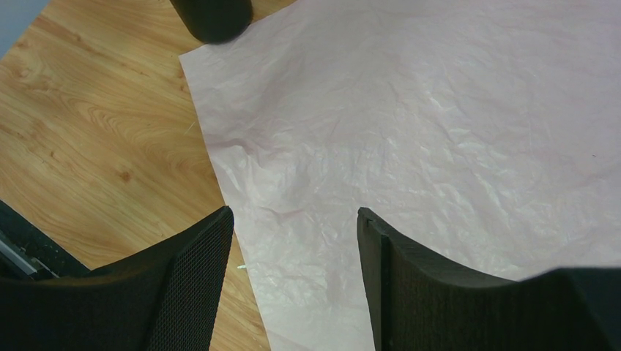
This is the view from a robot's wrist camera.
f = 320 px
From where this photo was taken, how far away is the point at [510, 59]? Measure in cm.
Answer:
Its depth is about 36.5 cm.
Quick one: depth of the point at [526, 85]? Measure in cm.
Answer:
Roughly 35.3 cm.
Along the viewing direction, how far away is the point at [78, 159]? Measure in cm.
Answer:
Close to 43.0 cm.
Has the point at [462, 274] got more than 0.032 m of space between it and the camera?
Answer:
yes
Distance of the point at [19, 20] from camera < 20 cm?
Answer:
no
